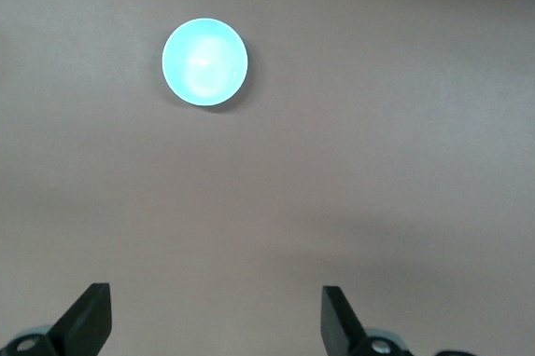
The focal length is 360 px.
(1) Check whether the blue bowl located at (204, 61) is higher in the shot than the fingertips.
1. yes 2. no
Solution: 1
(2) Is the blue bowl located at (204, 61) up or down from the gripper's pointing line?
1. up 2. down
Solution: 1
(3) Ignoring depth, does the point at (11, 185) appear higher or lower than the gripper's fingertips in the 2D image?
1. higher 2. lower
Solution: 1
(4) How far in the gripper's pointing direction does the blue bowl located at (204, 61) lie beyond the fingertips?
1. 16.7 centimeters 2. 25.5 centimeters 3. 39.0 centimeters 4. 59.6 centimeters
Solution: 3
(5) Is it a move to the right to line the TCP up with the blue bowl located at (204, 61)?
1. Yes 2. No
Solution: 2
